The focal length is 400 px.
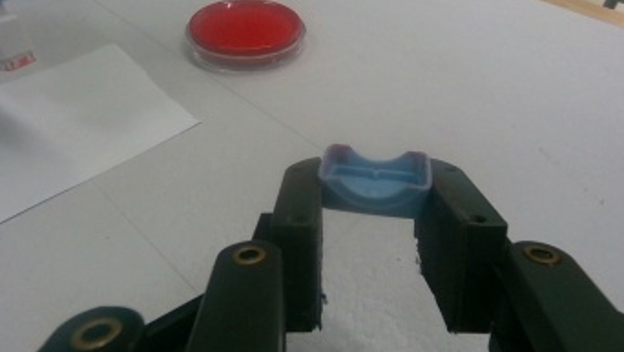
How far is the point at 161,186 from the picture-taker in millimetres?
189

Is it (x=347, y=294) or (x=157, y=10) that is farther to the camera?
(x=157, y=10)

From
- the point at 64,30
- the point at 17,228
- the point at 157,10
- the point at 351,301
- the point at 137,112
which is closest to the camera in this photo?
the point at 351,301

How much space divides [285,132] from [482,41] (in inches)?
7.23

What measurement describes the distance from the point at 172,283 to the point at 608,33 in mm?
374

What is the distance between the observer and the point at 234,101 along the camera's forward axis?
23.4cm

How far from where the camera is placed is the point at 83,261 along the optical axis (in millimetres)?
161

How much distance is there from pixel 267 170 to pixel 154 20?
7.06 inches

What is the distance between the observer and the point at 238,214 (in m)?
0.179

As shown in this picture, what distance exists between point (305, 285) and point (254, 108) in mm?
175

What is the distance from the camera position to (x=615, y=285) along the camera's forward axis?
15.6cm

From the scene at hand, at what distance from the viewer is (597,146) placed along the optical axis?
0.706ft

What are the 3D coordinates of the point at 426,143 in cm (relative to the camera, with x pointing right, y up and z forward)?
(6.3, 1.8, 21.4)

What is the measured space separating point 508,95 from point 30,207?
265 mm

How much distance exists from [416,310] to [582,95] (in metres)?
0.201

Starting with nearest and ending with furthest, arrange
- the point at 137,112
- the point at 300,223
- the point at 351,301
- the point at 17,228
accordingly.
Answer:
the point at 300,223 → the point at 351,301 → the point at 17,228 → the point at 137,112

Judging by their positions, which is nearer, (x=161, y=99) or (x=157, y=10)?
(x=161, y=99)

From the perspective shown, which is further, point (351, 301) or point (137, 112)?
point (137, 112)

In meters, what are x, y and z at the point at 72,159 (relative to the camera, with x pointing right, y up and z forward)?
(-0.116, 0.008, 0.199)

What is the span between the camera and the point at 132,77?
248 millimetres

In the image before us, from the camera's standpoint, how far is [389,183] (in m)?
0.081

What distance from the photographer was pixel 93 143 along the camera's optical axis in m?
0.207

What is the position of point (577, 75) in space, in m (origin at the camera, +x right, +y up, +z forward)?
(0.187, 0.071, 0.266)
